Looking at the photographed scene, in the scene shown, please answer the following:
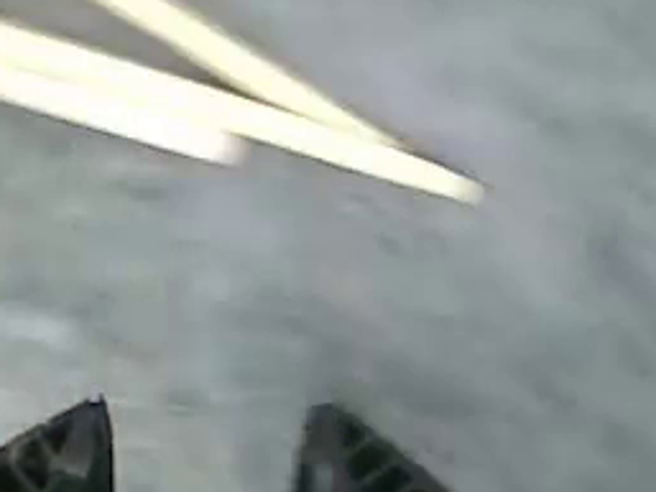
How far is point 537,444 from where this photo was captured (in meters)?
0.190

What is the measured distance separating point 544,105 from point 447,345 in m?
0.043

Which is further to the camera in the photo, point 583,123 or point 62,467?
point 583,123

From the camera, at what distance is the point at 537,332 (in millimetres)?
191

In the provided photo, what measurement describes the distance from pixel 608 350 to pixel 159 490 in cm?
7.6

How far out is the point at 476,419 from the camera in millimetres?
188

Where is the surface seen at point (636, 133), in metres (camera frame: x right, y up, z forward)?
(0.050, 0.018, 0.197)

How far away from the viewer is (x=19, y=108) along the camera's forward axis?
6.98 inches

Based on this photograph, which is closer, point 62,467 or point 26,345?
point 62,467

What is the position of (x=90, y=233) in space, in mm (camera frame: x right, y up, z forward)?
(-37, 2, 178)

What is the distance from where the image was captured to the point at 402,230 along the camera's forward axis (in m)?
0.188

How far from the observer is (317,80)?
0.615 feet

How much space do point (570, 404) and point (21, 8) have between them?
0.108 meters

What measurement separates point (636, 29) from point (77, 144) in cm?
9.4

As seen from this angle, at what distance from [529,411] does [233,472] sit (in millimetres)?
49

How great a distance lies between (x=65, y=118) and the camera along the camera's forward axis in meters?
0.178

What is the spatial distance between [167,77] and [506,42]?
0.185 ft

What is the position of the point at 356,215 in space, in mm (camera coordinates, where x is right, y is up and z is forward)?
(4, 5, 187)

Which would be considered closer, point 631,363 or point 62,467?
point 62,467

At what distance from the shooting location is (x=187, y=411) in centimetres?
17.9

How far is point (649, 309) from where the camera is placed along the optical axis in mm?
195
